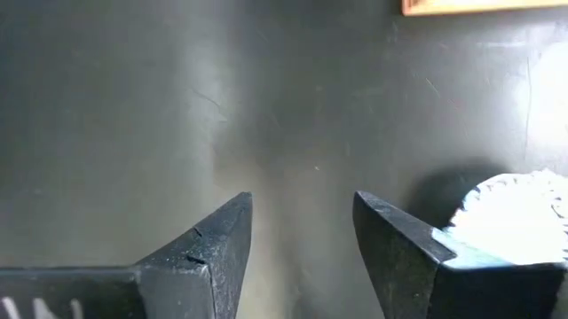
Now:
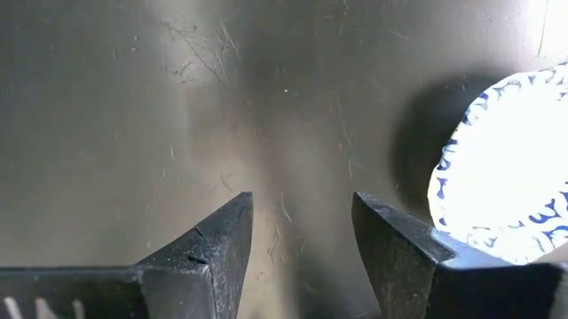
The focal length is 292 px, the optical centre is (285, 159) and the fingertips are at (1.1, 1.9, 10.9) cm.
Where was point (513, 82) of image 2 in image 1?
[502, 181]
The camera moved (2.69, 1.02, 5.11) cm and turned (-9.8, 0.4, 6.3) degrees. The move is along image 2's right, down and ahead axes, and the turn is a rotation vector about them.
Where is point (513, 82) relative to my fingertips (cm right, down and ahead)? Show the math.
Match in image 1: (502, 181)
Lens distortion: small
Without the rotation = (502, 181) rotated by (9.8, -0.4, -6.3) degrees = (499, 107)
Parallax in y = 107 − 82 = 25 px
Pixels from centre = 107 − 159 = -52 px
Depth = (focal length × move down − pixels from centre × move ahead) / parallax = (292 × 1.02 − (-52) × 5.11) / 25 = (297.84 − (-265.72)) / 25 = 563.56 / 25 = 22.5 cm
Right of the camera ≈ 17.8 cm
Down from the camera ≈ -6.0 cm
Offset = (right, down, depth) − fingertips = (17.8, -6.0, 22.5) − (1.1, 1.9, 10.9) = (16.7, -7.9, 11.6) cm
Between the fingers? no
